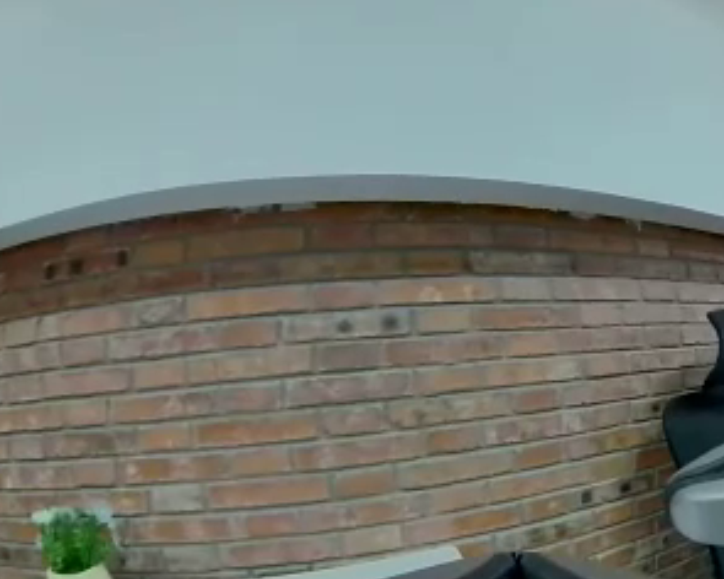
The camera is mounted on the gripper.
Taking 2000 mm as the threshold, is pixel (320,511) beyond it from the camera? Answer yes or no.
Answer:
No.
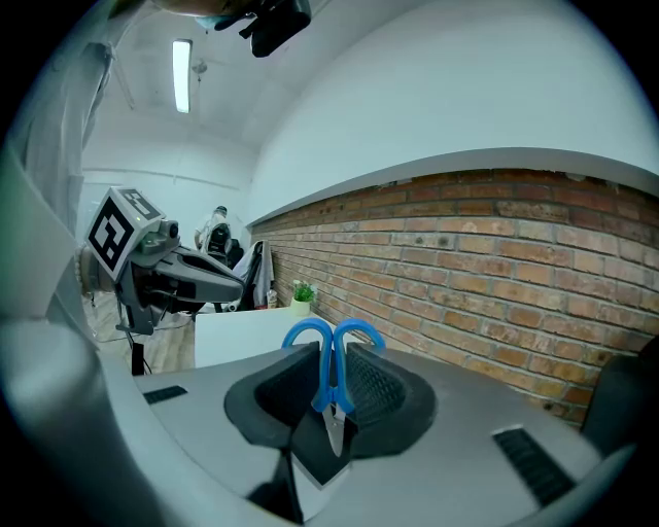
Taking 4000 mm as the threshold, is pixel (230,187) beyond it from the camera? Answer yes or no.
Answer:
No.
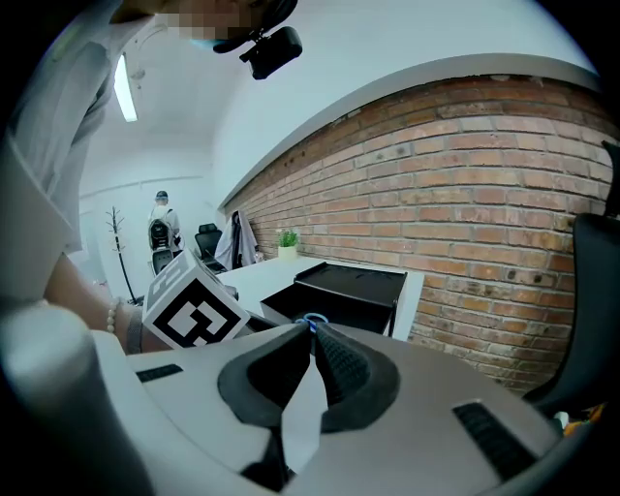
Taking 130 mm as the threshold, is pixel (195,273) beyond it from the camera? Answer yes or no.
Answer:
No.
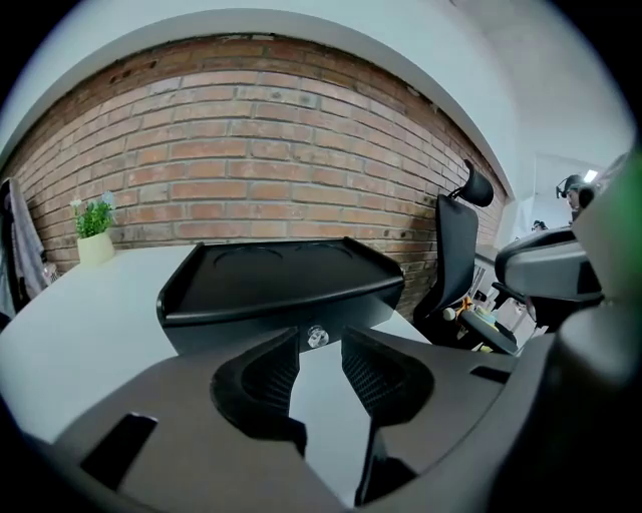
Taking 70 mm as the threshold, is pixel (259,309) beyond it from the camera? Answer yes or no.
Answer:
Yes.
